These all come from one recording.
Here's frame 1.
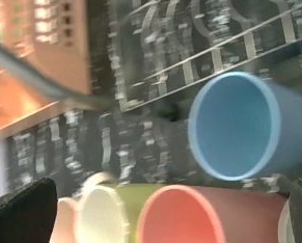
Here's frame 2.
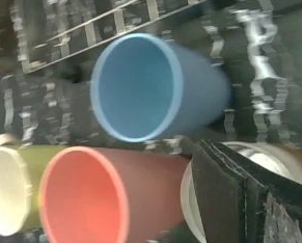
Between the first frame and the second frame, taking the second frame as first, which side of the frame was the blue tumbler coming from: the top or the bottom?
the top
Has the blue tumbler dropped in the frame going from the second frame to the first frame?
yes
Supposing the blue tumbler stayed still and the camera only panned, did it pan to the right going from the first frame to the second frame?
yes
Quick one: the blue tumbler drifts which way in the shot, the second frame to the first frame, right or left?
right
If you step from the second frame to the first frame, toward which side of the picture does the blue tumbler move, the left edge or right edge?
right edge
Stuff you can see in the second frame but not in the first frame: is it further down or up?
down
